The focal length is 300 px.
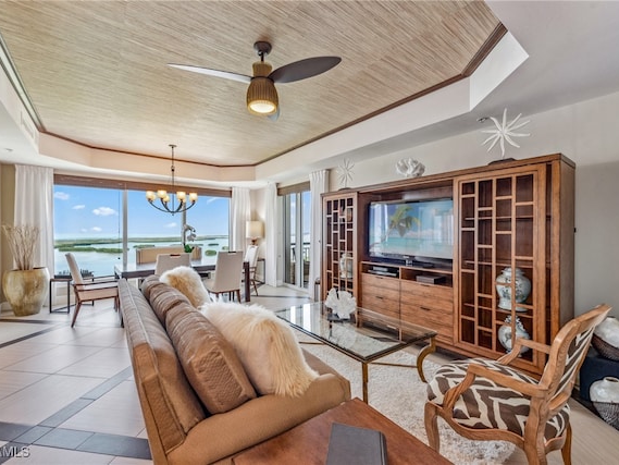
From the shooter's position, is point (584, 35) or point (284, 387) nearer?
point (284, 387)

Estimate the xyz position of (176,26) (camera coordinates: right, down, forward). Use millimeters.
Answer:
(-908, -1406, 2055)

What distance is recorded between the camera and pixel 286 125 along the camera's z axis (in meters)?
4.04

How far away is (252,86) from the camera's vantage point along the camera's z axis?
2104mm

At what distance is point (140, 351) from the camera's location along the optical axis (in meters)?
0.99

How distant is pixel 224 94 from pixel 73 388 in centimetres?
290

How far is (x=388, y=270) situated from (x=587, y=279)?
1.79 meters

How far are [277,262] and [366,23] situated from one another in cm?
528

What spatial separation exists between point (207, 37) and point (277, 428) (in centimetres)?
245

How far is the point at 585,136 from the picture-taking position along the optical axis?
256 cm

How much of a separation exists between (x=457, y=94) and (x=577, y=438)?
8.92 feet

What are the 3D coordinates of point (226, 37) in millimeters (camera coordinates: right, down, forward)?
(-594, -1397, 2164)

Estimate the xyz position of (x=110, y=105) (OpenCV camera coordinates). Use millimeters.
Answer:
(-2186, -1397, 3280)

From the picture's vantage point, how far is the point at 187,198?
6396mm

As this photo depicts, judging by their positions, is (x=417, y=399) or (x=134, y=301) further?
(x=417, y=399)

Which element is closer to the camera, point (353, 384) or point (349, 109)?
point (353, 384)

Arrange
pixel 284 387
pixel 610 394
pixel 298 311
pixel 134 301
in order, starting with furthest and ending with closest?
pixel 298 311 → pixel 610 394 → pixel 134 301 → pixel 284 387

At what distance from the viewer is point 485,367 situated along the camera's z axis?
1.55 metres

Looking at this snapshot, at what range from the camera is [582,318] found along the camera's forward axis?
1328mm

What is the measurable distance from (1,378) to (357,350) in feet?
9.71

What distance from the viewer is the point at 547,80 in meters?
2.21

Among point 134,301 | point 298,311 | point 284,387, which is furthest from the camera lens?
point 298,311

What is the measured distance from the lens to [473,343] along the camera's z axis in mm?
2840
